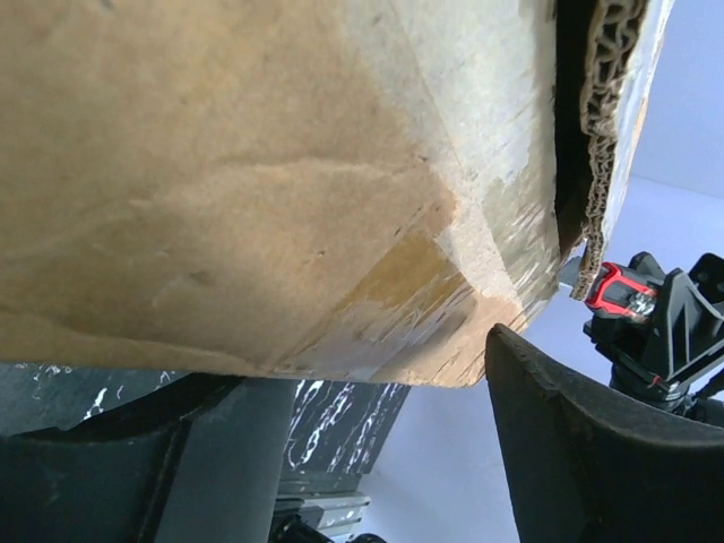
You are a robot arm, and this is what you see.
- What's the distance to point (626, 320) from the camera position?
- approximately 0.337 m
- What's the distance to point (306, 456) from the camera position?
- approximately 0.579 m
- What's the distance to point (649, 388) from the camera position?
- approximately 0.349 m
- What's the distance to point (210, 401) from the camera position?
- approximately 0.087 m
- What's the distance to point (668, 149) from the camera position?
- approximately 0.804 m
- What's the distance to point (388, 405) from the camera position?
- approximately 0.773 m
